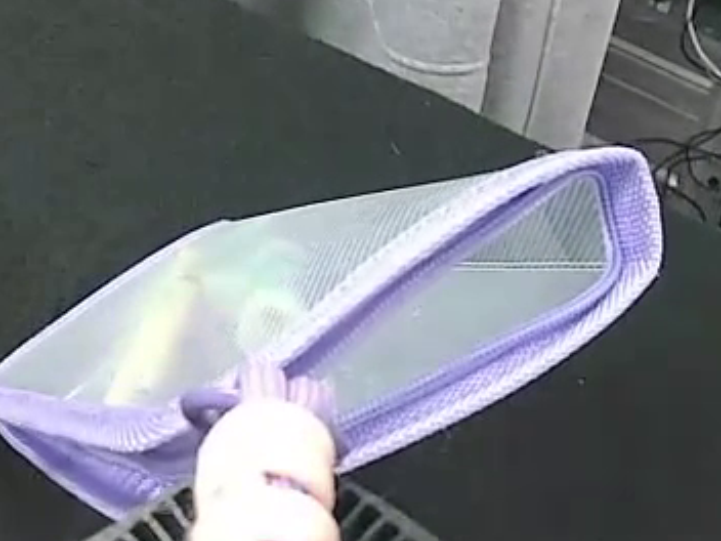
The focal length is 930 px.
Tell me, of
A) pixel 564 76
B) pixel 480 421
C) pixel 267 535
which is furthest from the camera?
pixel 564 76

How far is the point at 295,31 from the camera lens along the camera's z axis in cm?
44.1

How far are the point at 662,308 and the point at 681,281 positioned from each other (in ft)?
0.056

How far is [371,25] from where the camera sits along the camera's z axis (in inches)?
24.64

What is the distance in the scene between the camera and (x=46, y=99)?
0.400 metres

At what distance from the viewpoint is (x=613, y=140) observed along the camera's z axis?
1309mm

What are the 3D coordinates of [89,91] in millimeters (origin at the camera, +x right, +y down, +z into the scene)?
(-118, -78, 406)

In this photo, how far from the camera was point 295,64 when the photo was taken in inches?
16.97

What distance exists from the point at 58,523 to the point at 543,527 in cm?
17.3

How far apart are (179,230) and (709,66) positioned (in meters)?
1.193

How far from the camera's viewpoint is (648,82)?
1368 millimetres

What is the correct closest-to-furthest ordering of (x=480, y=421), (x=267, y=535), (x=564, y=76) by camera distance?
(x=267, y=535) → (x=480, y=421) → (x=564, y=76)

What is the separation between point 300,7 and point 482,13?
0.134 m

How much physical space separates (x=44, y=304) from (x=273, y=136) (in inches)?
4.85

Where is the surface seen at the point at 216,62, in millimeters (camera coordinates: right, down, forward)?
(-65, -94, 424)

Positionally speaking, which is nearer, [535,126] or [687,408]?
[687,408]

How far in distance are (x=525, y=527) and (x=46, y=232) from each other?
217 millimetres

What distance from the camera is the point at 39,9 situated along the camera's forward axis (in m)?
0.424

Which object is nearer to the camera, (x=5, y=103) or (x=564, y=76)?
(x=5, y=103)

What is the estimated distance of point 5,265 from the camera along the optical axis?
0.358 meters

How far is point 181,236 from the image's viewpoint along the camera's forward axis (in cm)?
37.6

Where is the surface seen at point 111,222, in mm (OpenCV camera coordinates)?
(-101, -19, 375)
